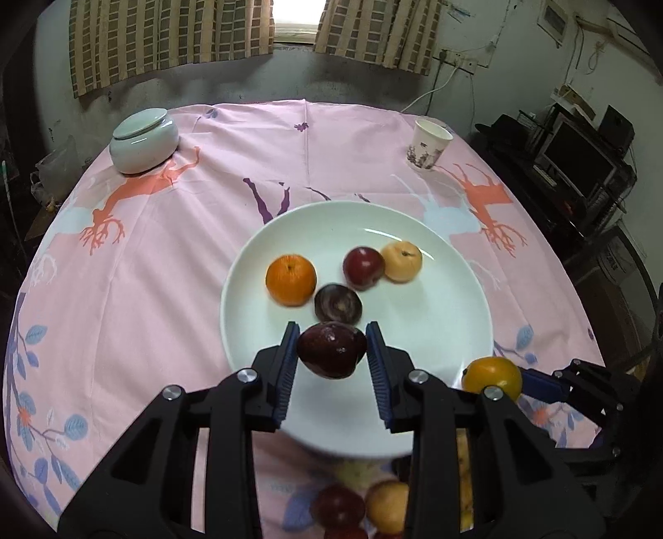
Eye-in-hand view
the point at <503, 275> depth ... 29.8 centimetres
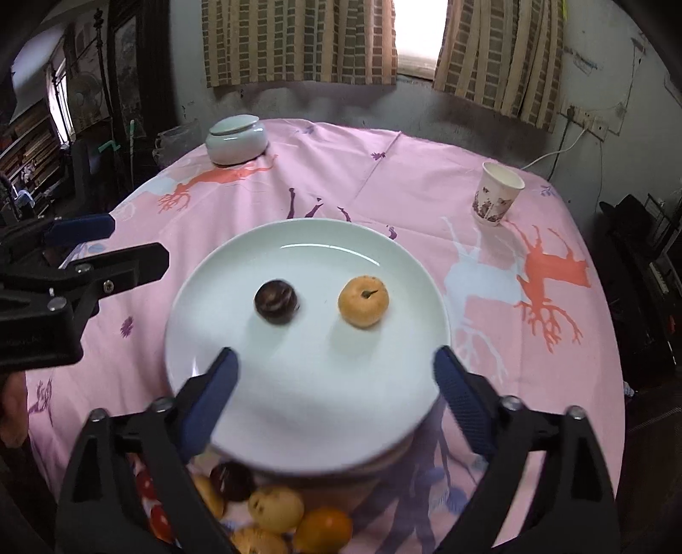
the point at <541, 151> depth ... 73.1 centimetres
